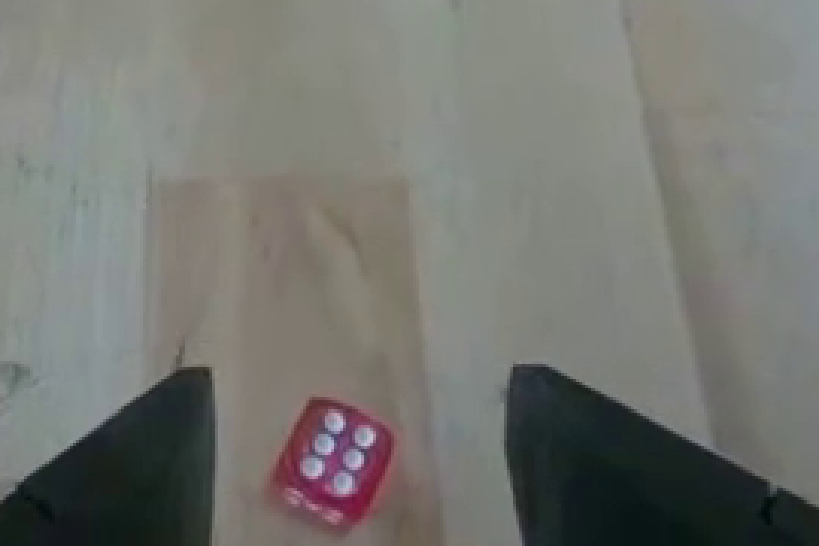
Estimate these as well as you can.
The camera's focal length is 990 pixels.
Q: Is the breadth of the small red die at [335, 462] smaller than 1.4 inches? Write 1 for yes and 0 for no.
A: 1
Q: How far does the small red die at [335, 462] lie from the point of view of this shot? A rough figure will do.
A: Depth: 0.13 metres.
